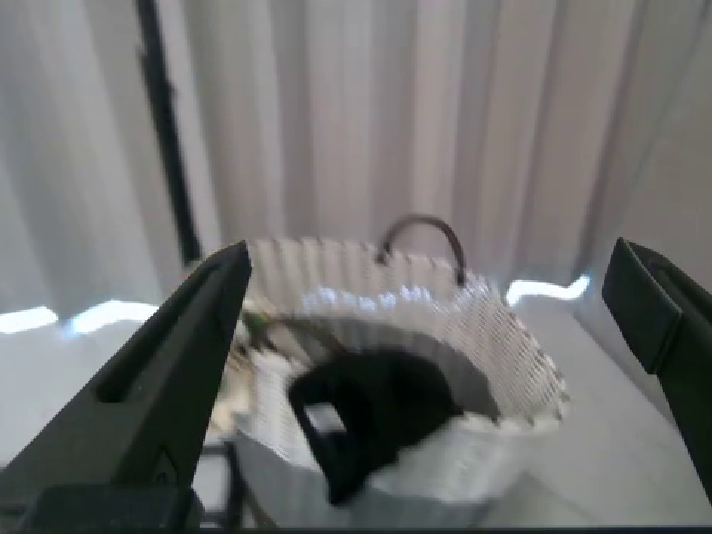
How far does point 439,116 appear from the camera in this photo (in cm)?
117.6

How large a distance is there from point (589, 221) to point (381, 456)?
1.18m

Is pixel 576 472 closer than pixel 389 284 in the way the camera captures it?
No

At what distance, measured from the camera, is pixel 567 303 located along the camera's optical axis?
1.38m

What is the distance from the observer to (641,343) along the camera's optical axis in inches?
6.41

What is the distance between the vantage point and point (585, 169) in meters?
1.27

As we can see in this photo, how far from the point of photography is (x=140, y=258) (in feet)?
4.36

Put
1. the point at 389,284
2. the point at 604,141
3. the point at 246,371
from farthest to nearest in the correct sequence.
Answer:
the point at 604,141, the point at 389,284, the point at 246,371

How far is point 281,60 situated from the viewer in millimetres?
1093

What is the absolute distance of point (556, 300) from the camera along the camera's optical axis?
1.38 m

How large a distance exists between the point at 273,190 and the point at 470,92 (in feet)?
1.80

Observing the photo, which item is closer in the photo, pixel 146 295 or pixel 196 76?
pixel 196 76

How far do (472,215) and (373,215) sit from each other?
0.28 metres

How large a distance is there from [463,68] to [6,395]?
1.25 meters

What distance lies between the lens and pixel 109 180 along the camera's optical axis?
122.2 cm

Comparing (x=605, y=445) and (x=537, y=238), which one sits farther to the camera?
(x=537, y=238)

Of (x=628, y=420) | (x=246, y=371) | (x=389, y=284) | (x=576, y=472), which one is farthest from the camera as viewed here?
(x=628, y=420)

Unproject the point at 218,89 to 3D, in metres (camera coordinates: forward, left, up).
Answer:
(1.120, 0.309, 0.404)

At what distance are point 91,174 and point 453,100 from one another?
2.943 feet

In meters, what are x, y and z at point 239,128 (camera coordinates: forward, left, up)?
(1.167, 0.274, 0.330)

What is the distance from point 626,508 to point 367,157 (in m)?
0.94

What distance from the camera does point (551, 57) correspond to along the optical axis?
1.12 metres

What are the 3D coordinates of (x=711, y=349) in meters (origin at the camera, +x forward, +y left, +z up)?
(0.130, -0.102, -0.024)
